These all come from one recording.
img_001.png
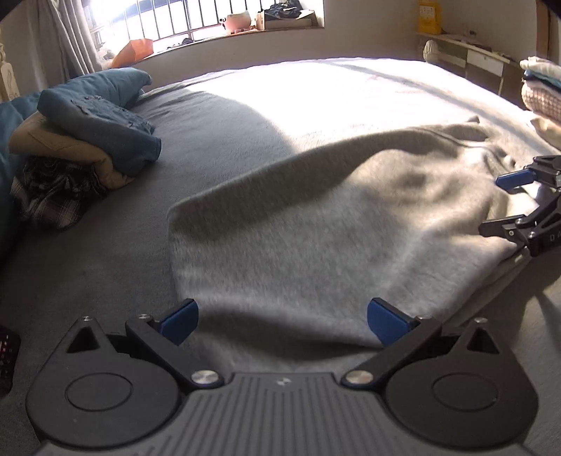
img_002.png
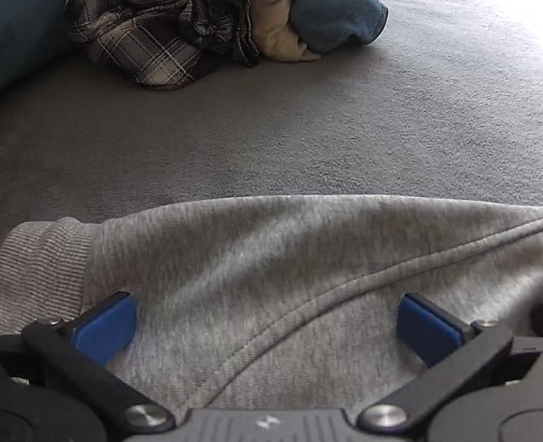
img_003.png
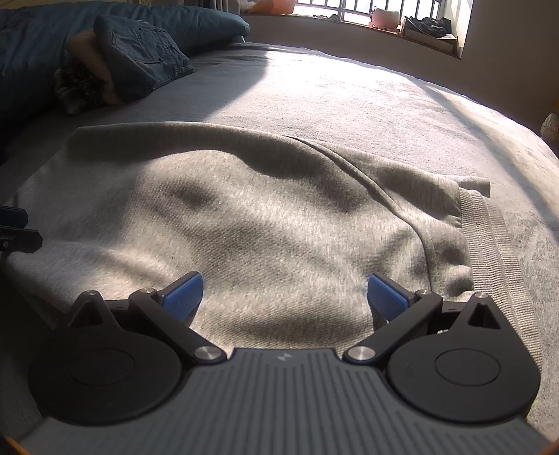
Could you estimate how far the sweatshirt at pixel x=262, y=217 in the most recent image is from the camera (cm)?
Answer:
That's 18.1 cm.
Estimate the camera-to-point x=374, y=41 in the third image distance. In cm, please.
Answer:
123.9 cm from the camera.
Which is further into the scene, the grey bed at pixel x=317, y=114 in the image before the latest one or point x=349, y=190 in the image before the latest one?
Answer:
The grey bed at pixel x=317, y=114 in the image before the latest one sits farther back.
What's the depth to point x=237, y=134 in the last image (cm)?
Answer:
22.4 cm, roughly.
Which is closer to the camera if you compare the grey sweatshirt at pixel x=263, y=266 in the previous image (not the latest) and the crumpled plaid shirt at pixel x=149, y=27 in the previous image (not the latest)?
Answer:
The grey sweatshirt is nearer the lens.
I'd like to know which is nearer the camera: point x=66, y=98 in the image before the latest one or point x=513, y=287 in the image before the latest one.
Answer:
Point x=513, y=287 in the image before the latest one is in front.
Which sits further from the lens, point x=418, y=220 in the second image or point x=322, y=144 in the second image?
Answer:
I'd go with point x=322, y=144 in the second image.
